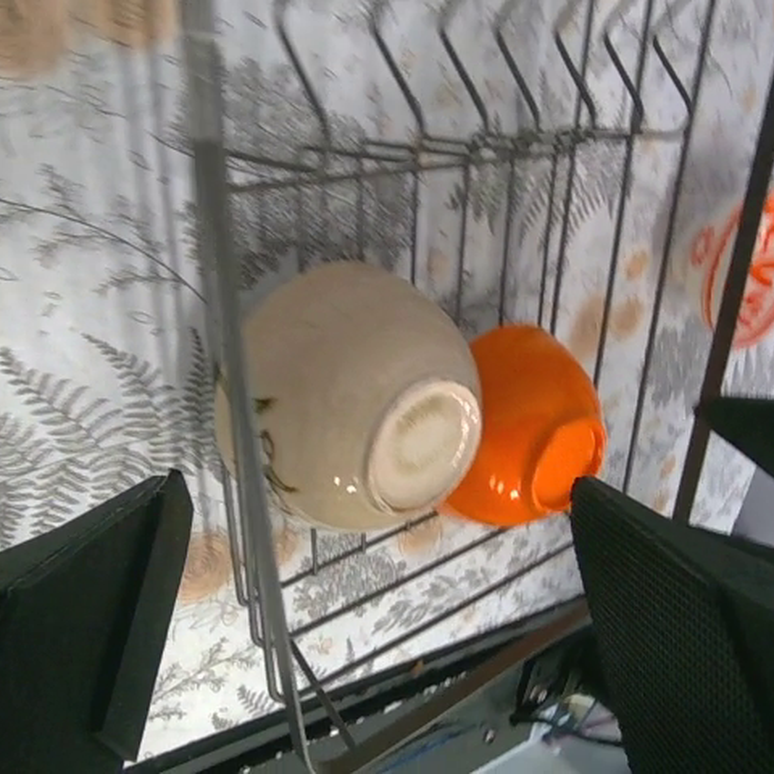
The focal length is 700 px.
<question>Tell me whether the orange bowl at <540, 450> sits left of the fingers.
[A] Yes [B] No</question>
<answer>[B]</answer>
<question>fingertips—the beige bowl at <360, 366> distance?
[A] 6.5 cm [B] 10.8 cm</question>
<answer>[B]</answer>
<question>What's the approach distance from the fingertips to the orange bowl at <540, 450>?
[A] 11.4 cm [B] 2.6 cm [C] 5.4 cm [D] 24.1 cm</question>
<answer>[A]</answer>
